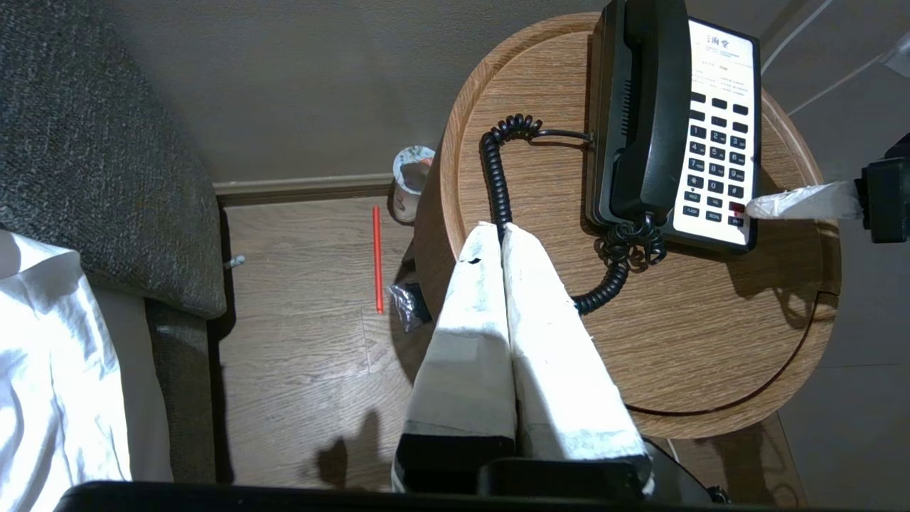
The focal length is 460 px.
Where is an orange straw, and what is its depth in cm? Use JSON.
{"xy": [377, 235], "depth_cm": 100.4}
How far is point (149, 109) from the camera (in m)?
0.516
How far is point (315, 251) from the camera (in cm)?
96.2
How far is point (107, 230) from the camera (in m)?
0.373
